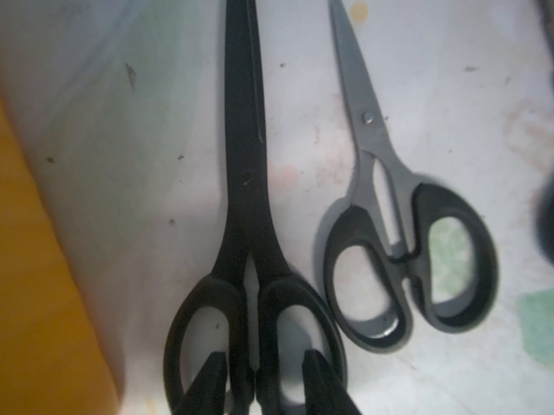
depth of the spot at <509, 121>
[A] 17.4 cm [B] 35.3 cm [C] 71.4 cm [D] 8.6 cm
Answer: D
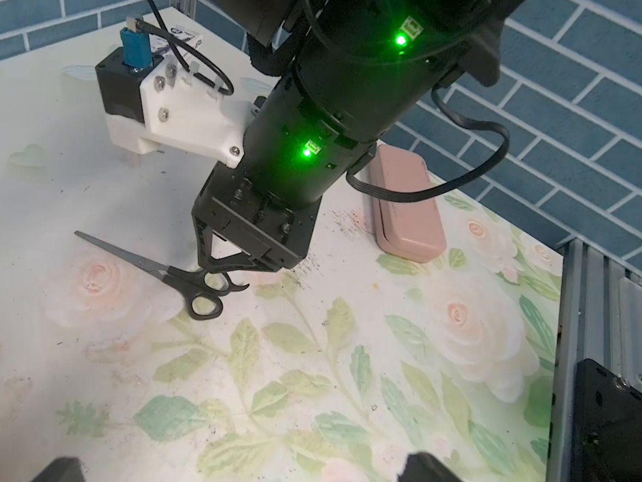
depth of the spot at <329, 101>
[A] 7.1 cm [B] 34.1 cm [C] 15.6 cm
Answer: C
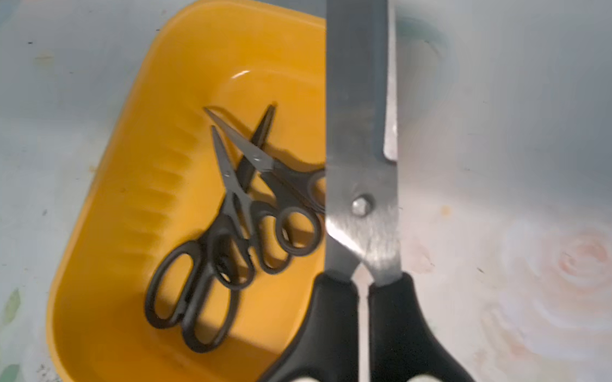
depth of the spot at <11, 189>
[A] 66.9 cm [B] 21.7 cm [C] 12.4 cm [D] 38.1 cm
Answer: D
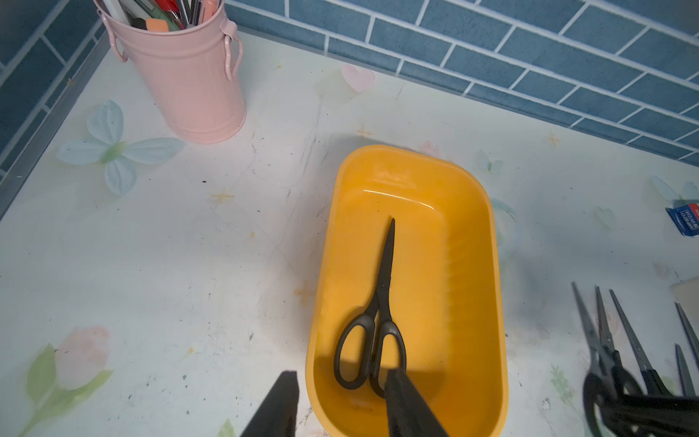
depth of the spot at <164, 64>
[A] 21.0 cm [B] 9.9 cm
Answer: A
